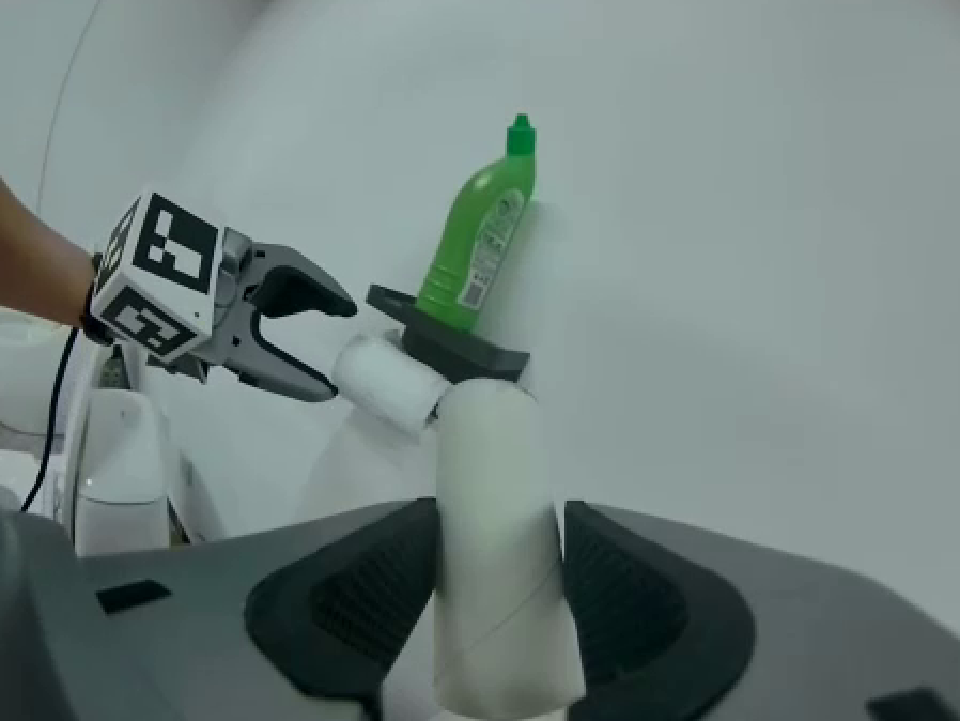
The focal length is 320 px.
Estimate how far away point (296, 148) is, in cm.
59.1
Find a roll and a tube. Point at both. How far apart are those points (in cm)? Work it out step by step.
Roll: at (385, 384), depth ≈ 28.9 cm
Tube: at (499, 535), depth ≈ 9.5 cm
Gap in the image plane ≈ 10.7 cm
Depth gap = 28.9 − 9.5 = 19.4 cm
Total distance = √(gap in the image plane² + depth gap²) = √(10.7² + 19.4²) = 22.2 cm
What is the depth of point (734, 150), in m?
0.272
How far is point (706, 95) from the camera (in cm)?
28.4
